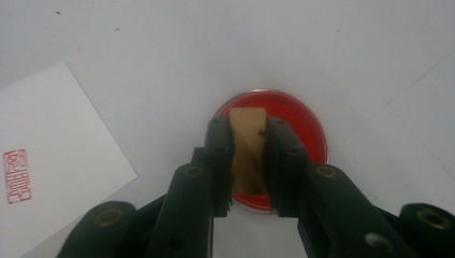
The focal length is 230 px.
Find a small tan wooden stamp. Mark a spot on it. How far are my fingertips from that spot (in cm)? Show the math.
Where the fingertips would meet: pixel (245, 142), depth ≈ 11.2 cm
Small tan wooden stamp: pixel (248, 142), depth ≈ 9.9 cm
Forward = object depth − fingertip depth = 9.9 − 11.2 = -1.3 cm
Right of the fingertips ≈ 0.0 cm
Down from the fingertips ≈ -0.1 cm
Distance = √(forward² + right² + down²) = √((-1.3)² + 0.0² + (-0.1)²) = 1.3 cm
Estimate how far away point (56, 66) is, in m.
0.16
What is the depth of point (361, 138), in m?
0.17
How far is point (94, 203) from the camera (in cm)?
14.6
